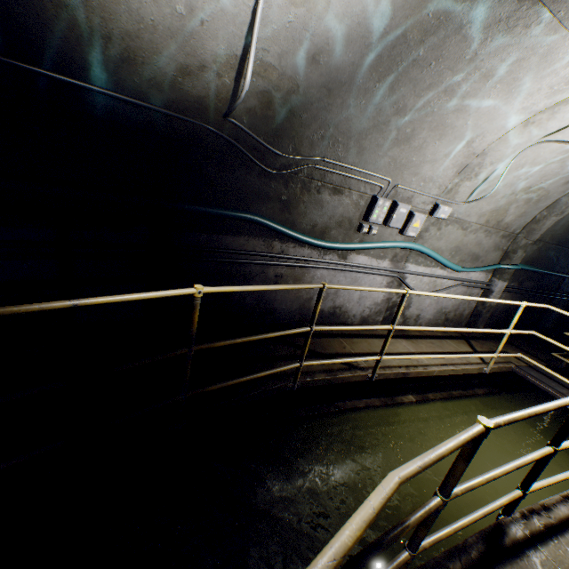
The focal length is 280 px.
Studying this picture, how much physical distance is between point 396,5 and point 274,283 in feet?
10.5

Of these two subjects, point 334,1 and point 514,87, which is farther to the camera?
point 514,87

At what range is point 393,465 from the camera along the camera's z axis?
3.75 meters

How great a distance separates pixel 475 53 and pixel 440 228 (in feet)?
9.11

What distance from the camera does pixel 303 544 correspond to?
268cm

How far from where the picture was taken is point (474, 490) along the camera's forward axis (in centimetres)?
368

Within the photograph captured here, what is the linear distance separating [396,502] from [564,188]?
228 inches

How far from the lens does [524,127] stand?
3.69m

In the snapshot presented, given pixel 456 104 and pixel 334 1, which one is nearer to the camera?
pixel 334 1

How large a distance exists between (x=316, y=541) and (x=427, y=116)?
4.79 meters

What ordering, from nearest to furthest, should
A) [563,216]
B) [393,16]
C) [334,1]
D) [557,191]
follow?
1. [334,1]
2. [393,16]
3. [557,191]
4. [563,216]

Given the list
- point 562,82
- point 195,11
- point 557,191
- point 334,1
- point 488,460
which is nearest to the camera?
point 195,11

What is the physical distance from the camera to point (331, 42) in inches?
100

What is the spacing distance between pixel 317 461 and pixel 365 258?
3.10m

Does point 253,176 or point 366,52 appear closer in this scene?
point 366,52

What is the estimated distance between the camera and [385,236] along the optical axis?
4.75 meters

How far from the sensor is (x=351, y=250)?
4480 millimetres

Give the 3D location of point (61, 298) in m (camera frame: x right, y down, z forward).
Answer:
(-2.14, 0.13, 2.73)

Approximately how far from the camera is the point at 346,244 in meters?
4.38

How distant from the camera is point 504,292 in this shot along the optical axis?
659 centimetres

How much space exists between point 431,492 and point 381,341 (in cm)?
209

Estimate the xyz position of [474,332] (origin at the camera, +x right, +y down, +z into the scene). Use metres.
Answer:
(4.28, 1.09, 6.42)

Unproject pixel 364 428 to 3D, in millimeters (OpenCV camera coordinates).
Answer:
(1170, 2111, 4184)
